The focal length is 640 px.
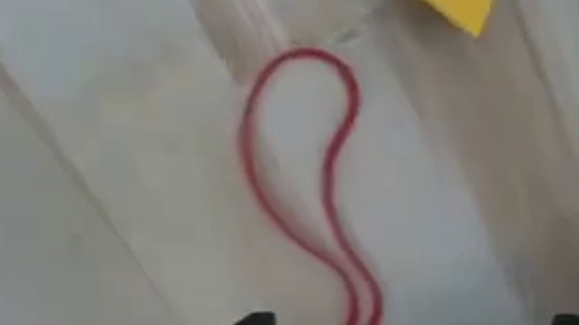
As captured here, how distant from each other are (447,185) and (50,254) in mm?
107

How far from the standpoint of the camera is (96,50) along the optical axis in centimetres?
15.9

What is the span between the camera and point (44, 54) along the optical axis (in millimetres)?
157

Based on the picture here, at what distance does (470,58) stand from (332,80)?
0.04 metres

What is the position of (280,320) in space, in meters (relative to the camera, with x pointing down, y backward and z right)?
(0.044, -0.178, -0.002)

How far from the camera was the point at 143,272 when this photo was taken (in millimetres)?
168

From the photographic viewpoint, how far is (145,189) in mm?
165

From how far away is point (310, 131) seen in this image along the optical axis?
172mm

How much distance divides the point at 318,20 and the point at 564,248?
0.10m

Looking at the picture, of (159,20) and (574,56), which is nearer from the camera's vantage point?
(159,20)

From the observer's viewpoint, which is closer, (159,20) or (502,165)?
(159,20)

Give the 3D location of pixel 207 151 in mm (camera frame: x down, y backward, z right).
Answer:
(-2, -167, -20)

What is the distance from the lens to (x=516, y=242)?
19.0 centimetres

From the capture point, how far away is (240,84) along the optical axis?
0.17 m

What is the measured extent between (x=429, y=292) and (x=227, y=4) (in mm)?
97

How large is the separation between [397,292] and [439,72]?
0.06m

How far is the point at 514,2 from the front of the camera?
17.9 centimetres

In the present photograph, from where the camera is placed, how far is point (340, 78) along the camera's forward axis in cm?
17.2

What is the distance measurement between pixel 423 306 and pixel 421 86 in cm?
6.4

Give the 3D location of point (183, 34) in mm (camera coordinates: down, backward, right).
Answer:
(-30, -162, -25)

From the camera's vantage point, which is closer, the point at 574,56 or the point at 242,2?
the point at 242,2
